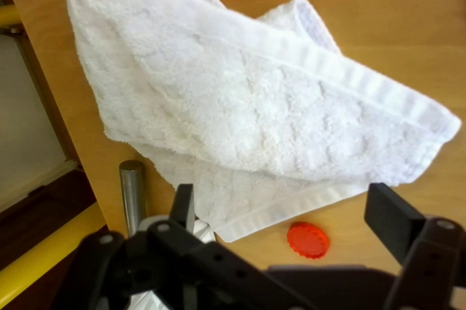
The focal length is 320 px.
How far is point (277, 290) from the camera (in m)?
0.076
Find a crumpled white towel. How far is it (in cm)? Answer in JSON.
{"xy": [245, 104], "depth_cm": 17.5}
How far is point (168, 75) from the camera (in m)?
0.158
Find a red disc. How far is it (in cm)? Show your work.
Position in the image: (308, 240)
Endpoints: (288, 230), (328, 250)
Apparent size = sqrt((328 - 288)^2 + (250 - 230)^2) = 45 px
Actual size ≈ 3.2 cm
Distance from the camera = focal length * actual size / apparent size = 320 * 3.2 / 45 = 22.8 cm
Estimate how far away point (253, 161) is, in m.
0.195
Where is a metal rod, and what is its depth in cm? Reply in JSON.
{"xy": [132, 194], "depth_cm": 31.8}
